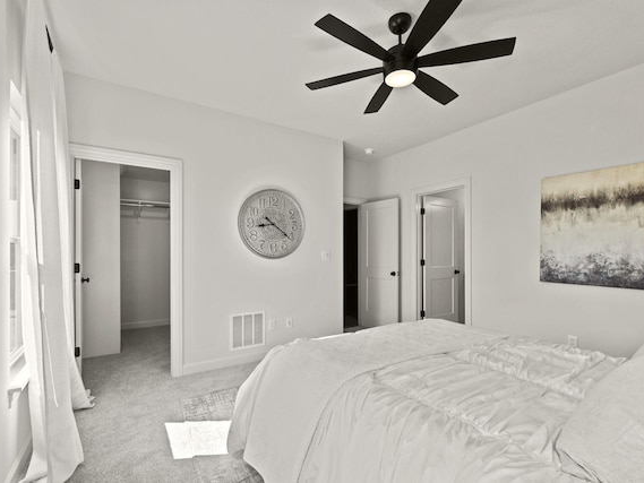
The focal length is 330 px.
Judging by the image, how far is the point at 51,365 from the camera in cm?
180

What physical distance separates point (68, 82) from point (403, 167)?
154 inches

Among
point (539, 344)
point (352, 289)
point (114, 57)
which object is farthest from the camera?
point (352, 289)

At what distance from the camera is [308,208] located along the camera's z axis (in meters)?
4.16

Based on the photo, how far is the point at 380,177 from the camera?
5.28 meters

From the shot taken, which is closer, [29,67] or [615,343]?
[29,67]

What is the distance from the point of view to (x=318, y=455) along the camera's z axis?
1.35m

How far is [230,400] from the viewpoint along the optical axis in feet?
8.89

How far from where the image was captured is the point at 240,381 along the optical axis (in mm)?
3127

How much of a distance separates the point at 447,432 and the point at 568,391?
0.63 meters

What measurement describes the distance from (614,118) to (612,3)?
115cm

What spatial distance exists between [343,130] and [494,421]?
3587mm

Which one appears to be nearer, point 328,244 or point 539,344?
point 539,344

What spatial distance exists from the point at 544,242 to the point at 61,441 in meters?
3.95

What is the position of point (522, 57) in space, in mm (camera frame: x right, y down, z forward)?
(1525, -1402, 2509)

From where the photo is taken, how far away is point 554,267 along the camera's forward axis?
3127mm

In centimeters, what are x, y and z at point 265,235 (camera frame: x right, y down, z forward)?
(-64, -6, 383)

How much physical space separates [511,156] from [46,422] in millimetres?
4271

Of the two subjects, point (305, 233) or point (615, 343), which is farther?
point (305, 233)

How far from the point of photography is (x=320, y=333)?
4.21 m

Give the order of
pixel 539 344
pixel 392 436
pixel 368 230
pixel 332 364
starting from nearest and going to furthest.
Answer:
pixel 392 436 < pixel 332 364 < pixel 539 344 < pixel 368 230

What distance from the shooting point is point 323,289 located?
4.25 meters

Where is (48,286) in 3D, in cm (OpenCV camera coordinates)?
(-147, 24, 182)
